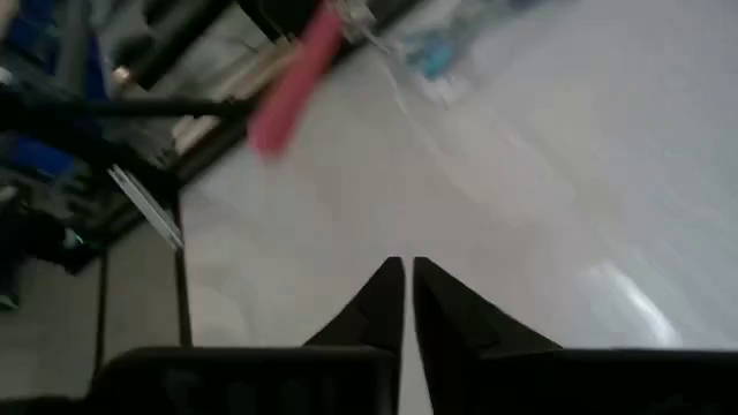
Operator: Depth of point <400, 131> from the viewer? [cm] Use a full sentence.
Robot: In camera coordinates, point <400, 131> has a depth of 49.8 cm.
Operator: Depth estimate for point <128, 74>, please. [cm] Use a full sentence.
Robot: The camera sees point <128, 74> at a depth of 93.1 cm.
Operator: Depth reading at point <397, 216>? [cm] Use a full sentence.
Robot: Point <397, 216> lies at roughly 44.2 cm from the camera.
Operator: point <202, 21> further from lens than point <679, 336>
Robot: yes
